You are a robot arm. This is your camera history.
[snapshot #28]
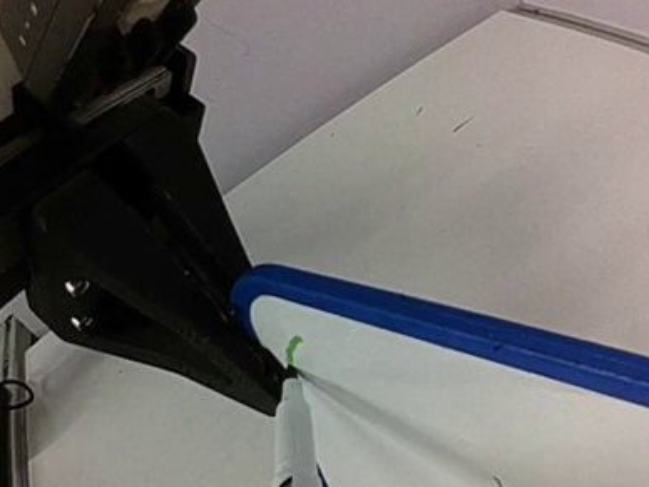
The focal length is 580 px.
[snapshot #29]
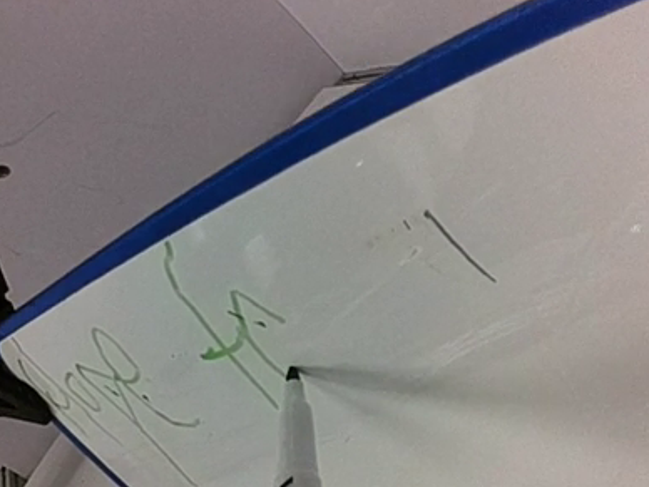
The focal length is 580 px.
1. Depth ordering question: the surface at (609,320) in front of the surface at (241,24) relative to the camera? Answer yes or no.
Yes
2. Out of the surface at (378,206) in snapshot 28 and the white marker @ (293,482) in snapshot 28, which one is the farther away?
The surface at (378,206) in snapshot 28
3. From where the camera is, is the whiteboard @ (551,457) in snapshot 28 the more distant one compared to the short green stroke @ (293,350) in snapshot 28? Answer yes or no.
No
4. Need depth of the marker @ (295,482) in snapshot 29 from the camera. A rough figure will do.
Approx. 4 inches
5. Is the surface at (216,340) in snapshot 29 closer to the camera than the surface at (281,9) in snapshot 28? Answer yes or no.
Yes
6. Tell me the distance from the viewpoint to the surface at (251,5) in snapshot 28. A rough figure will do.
Approx. 22 inches
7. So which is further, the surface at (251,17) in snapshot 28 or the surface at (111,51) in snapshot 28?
The surface at (251,17) in snapshot 28
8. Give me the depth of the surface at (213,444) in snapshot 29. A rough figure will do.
Approx. 7 inches
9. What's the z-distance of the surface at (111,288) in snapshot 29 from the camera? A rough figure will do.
Approx. 6 inches
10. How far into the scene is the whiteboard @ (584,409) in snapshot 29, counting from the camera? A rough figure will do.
Approx. 4 inches
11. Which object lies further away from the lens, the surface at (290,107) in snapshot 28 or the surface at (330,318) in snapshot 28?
The surface at (290,107) in snapshot 28
